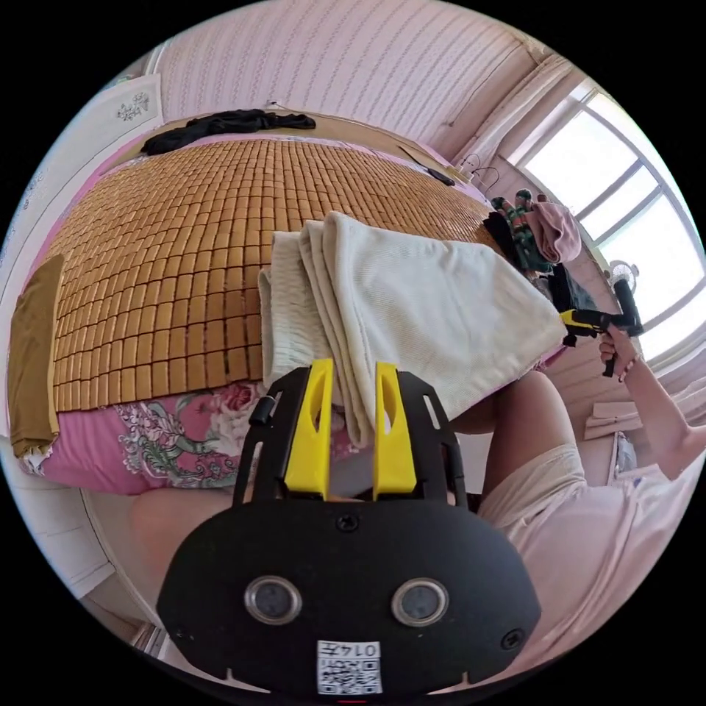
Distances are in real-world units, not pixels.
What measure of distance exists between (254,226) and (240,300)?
147mm

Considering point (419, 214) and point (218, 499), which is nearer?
point (218, 499)

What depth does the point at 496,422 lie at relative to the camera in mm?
410

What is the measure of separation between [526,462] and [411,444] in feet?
1.146

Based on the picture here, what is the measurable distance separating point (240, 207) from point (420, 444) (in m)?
0.421

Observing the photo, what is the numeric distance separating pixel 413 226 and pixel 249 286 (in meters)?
0.400

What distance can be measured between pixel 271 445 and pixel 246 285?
0.735 ft

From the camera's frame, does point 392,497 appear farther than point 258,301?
No

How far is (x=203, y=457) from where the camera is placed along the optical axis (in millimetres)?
164

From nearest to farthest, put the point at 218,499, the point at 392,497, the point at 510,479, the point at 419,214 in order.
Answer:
the point at 392,497 < the point at 218,499 < the point at 510,479 < the point at 419,214

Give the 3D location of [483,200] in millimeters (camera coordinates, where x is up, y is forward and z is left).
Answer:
(963, 876, -775)

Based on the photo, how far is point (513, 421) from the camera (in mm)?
338

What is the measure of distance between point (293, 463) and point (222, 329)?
19.8 cm

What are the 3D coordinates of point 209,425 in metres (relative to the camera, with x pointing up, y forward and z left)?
(-0.065, 0.172, 0.146)

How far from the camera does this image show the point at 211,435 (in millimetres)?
171

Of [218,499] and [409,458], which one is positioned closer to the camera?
[409,458]

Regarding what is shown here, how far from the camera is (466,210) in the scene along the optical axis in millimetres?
631

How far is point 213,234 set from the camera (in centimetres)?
23.4

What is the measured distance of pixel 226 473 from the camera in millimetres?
177

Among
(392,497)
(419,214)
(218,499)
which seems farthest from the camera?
(419,214)

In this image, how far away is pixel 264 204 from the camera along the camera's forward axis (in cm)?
28.8

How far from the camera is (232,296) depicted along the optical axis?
21.6 cm

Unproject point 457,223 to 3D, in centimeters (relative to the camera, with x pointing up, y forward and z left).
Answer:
(43.5, 52.9, -32.9)
